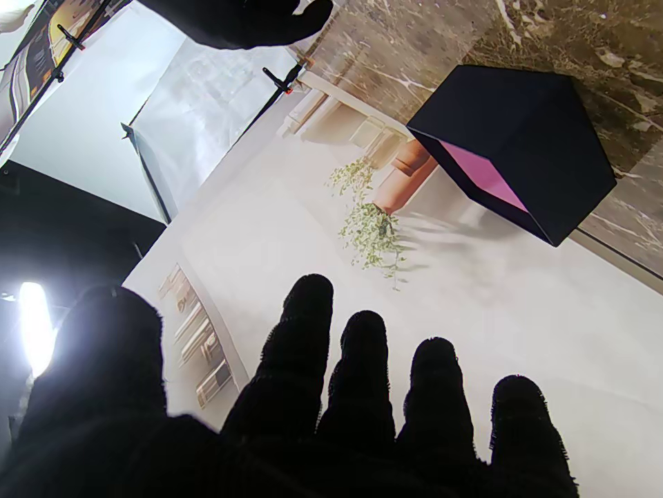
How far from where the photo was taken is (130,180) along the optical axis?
9.690 feet

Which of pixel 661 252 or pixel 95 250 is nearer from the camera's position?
pixel 661 252

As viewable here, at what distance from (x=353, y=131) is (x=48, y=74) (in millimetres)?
1151

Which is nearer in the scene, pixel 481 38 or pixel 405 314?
pixel 481 38

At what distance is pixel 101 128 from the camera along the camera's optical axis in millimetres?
2612

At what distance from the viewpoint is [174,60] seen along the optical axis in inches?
100.84

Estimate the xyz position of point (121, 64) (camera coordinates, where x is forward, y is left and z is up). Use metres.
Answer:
(2.359, 1.308, 1.146)

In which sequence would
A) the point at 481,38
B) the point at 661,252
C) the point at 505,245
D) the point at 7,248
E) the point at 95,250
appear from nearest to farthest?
the point at 481,38, the point at 661,252, the point at 505,245, the point at 7,248, the point at 95,250

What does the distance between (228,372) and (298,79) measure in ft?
2.85

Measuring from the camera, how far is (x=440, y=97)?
34.1cm

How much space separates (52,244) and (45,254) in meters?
0.10

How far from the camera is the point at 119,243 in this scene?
298.6cm

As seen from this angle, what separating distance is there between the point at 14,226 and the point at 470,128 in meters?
3.21

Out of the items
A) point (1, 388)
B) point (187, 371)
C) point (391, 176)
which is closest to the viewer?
point (391, 176)

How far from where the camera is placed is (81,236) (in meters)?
2.84

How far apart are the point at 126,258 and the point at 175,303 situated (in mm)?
2103

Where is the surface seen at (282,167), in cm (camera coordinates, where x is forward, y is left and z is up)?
(106.9, 13.6, 23.0)

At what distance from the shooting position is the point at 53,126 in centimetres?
253.4

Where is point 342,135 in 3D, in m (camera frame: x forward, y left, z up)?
(0.954, -0.029, 0.285)

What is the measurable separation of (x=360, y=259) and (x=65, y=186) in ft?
10.17

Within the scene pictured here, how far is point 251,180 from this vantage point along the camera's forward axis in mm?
1150

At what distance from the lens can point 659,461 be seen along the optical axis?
0.43 m

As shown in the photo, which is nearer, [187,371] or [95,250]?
[187,371]
